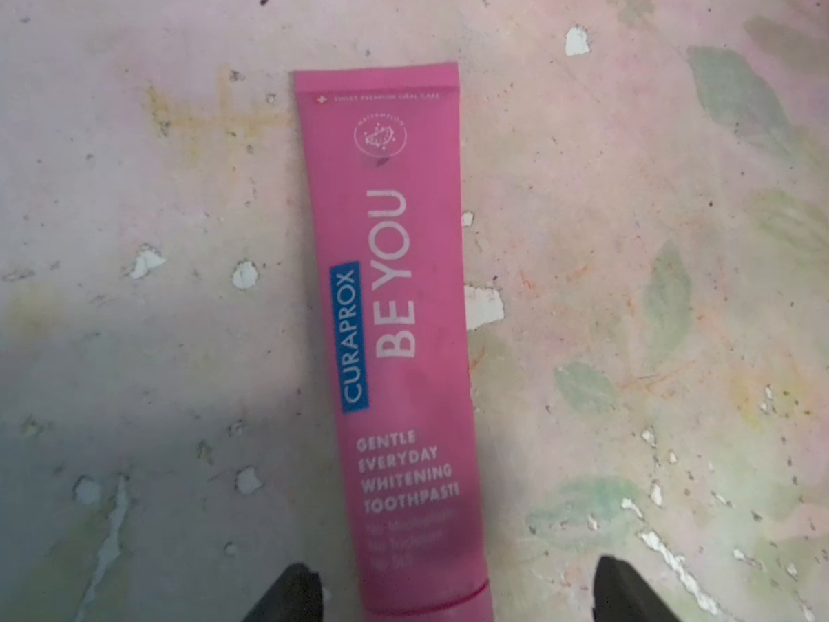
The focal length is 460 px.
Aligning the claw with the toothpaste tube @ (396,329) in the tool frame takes 1.4 centimeters to the left and 3.5 centimeters up.
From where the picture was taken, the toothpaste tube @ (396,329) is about 10.6 centimeters away.
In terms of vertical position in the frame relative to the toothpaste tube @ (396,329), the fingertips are further down.
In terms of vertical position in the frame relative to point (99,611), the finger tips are further up.
